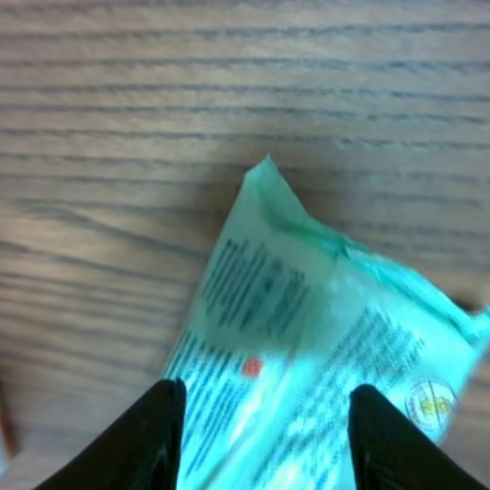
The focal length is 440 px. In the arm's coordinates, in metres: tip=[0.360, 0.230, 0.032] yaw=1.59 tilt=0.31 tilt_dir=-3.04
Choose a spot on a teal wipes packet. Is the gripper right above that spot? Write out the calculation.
Teal wipes packet: pixel (338, 293)
Going straight down, the gripper lands at: (272, 357)
Error right in the image ≈ 0.018 m
Error up in the image ≈ 0.019 m
Image right, in the arm's axes = (cos(yaw), sin(yaw)) = (cos(1.59), sin(1.59)) = (-0.019, 1.000)
Image up, in the arm's axes = (-sin(yaw), cos(yaw)) = (-1.000, -0.019)
Move = error right × image right + error up × image up = 0.018 × (-0.019, 1.000) + 0.019 × (-1.000, -0.019) = (-0.019, 0.018) m
New position = tip + move = (0.360, 0.230) + (-0.019, 0.018) = (0.341, 0.248) m
Length of the move = √((-0.019)² + 0.018²) = 0.026 m
Lined up (within 0.02 m)? 0.026 ≥ 0.02, so no
